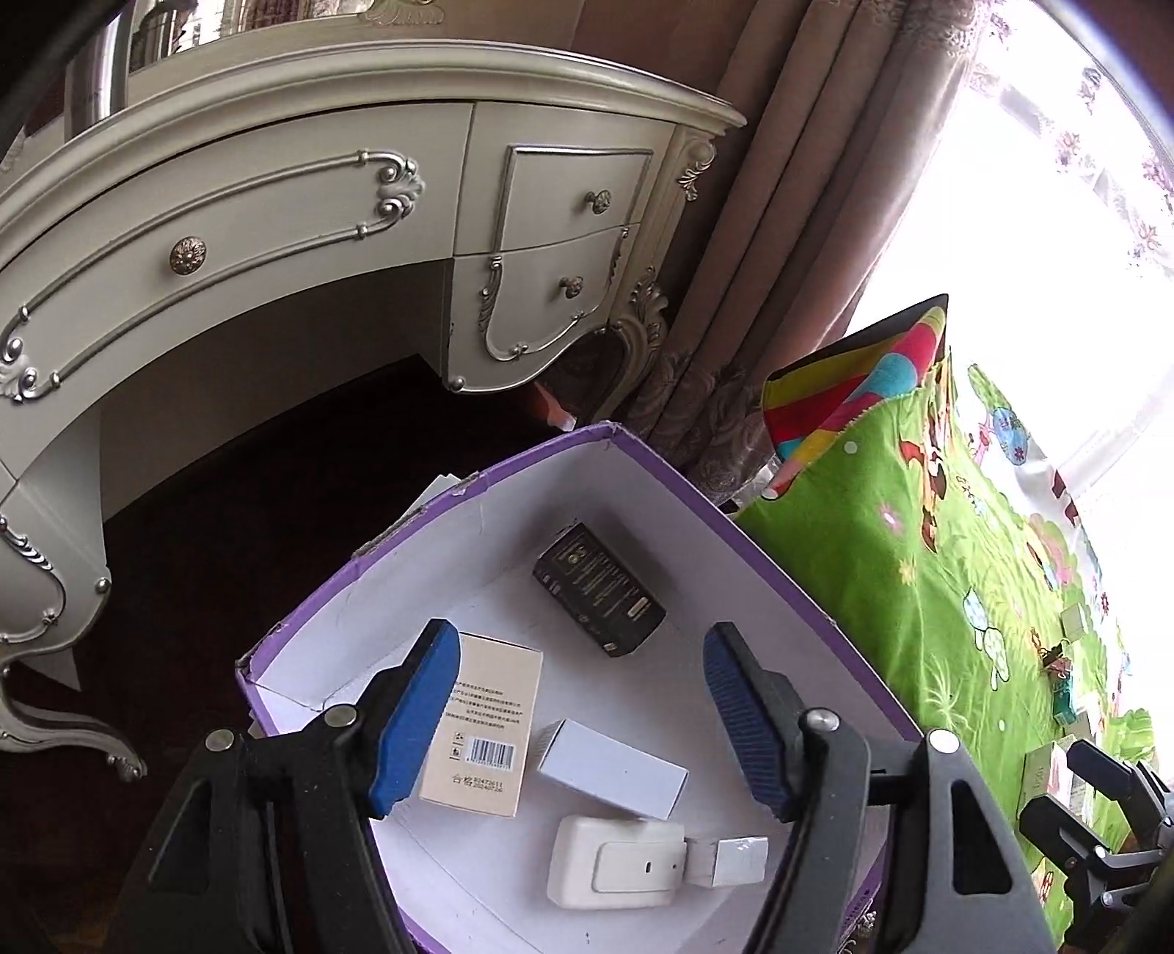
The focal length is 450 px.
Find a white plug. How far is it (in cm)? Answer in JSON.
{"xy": [613, 874], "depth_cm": 19.8}
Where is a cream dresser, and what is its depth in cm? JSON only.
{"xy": [294, 241], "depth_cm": 24.3}
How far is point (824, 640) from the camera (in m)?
0.22
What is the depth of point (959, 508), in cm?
34.4
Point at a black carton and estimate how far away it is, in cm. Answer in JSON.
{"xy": [599, 591], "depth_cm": 28.7}
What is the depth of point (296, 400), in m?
0.85
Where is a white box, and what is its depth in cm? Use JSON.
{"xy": [613, 767], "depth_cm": 22.3}
